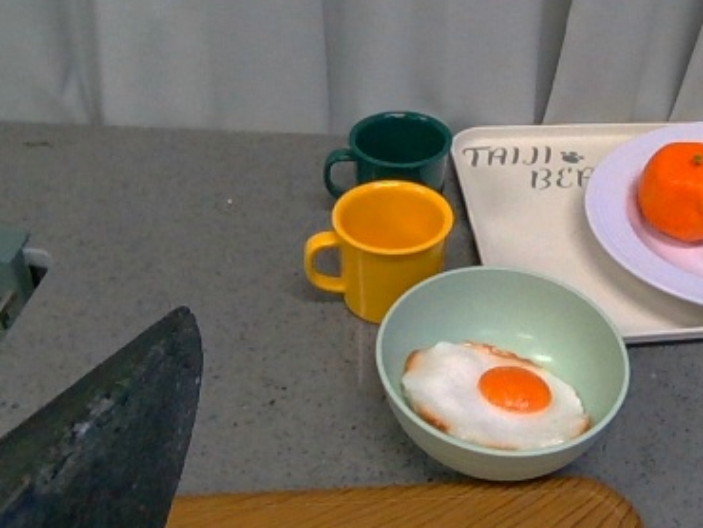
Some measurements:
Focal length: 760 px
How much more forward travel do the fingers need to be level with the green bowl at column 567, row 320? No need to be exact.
About 27 cm
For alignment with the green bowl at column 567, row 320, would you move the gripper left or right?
Right
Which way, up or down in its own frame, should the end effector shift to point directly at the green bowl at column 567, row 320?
Down
